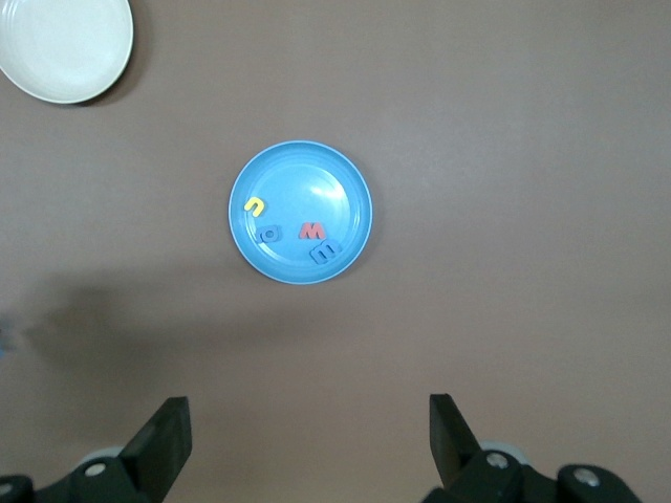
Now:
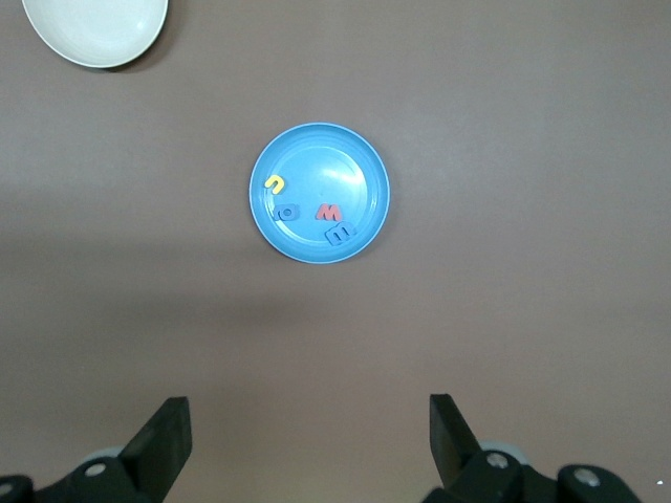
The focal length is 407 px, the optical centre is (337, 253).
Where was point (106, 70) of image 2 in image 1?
[77, 105]
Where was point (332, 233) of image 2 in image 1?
[317, 251]
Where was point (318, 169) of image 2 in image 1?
[297, 188]
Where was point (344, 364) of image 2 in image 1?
[340, 385]
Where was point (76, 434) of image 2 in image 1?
hidden
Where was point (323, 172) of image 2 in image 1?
[303, 190]
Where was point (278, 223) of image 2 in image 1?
[261, 246]
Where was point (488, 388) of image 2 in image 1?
[491, 399]
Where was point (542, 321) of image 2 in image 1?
[541, 326]
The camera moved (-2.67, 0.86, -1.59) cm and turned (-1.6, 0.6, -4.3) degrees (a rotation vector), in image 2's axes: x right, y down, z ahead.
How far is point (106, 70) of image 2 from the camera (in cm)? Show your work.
Match in image 1: (77, 105)
Lens distortion: small
Without the rotation = (77, 105) rotated by (1.6, -0.6, 4.3) degrees = (80, 71)
Disparity in x = 80 - 106 = -26 px
Pixels from centre = 80 - 337 = -257 px
Depth = (focal length × move right - pixels from centre × move ahead) / disparity = (407 × (-2.67) - (-257) × (-1.59)) / (-26) = (-1086.69 - 408.63) / (-26) = -1495.32 / (-26) = 57.5 cm
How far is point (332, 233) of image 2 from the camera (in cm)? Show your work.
Match in image 1: (317, 251)
Lens distortion: small
Without the rotation = (317, 251) rotated by (1.6, -0.6, 4.3) degrees = (313, 238)
Disparity in x = 313 - 332 = -19 px
Pixels from centre = 313 - 337 = -24 px
Depth = (focal length × move right - pixels from centre × move ahead) / disparity = (407 × (-2.67) - (-24) × (-1.59)) / (-19) = (-1086.69 - 38.16) / (-19) = -1124.85 / (-19) = 59.2 cm
